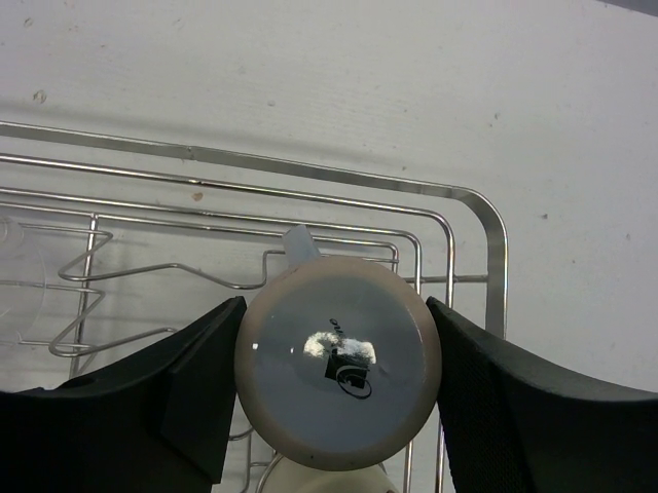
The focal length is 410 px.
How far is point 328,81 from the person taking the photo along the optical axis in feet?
0.907

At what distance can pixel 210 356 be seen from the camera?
101 millimetres

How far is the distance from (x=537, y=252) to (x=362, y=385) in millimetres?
234

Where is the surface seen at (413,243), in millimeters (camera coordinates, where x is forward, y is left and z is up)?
(266, -50, 6)

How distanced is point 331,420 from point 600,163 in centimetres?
31.9

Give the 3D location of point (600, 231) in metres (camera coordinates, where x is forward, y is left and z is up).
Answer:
(0.312, -0.206, 0.017)

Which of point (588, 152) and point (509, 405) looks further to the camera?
point (588, 152)

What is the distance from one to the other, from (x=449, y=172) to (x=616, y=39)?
0.664 ft

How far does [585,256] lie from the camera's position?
0.306 m

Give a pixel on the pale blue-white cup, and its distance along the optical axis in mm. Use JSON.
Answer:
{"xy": [337, 359], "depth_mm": 113}

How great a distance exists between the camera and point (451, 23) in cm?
30.3

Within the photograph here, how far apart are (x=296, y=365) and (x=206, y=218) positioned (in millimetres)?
163

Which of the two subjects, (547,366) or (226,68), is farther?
(226,68)

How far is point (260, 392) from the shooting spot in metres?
0.114

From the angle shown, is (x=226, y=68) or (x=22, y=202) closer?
(x=22, y=202)

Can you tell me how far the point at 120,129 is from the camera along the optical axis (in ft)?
0.807

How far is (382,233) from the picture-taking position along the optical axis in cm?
27.0

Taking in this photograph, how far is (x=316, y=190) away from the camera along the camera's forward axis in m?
0.265
